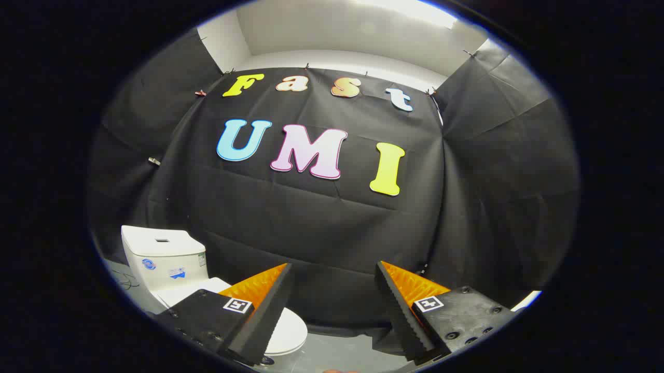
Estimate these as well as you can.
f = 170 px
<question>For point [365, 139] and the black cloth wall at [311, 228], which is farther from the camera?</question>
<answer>point [365, 139]</answer>
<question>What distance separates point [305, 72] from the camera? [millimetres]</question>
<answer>1038</answer>
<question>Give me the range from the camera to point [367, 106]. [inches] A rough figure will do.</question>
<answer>38</answer>
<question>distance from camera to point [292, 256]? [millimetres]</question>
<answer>731</answer>
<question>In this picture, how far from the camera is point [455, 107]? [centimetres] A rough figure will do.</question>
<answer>79</answer>
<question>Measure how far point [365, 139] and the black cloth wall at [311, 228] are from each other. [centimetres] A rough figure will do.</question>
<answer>63</answer>
